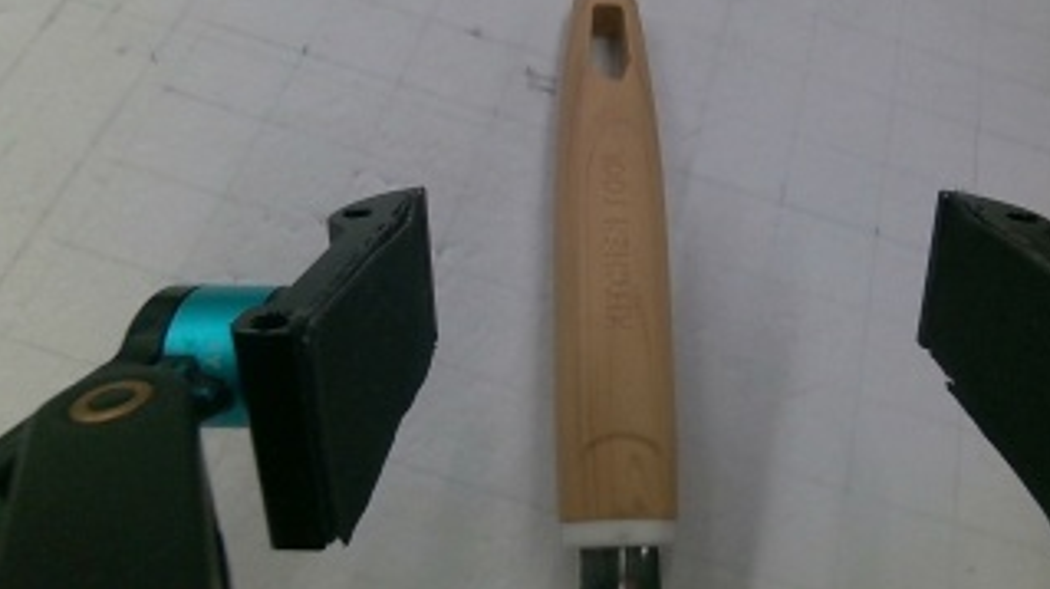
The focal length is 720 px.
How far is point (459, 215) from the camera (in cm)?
15.8
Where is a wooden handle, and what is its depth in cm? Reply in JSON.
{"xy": [617, 281], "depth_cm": 13.7}
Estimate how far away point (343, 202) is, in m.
0.155
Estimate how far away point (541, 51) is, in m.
0.178
